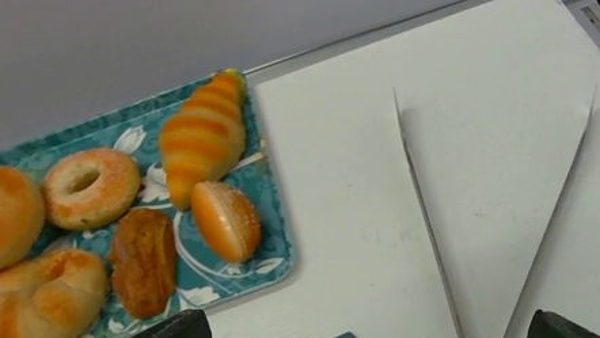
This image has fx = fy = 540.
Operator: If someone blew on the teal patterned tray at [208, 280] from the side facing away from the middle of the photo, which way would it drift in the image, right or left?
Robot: Right.
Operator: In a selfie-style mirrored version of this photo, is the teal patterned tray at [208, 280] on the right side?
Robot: Yes.
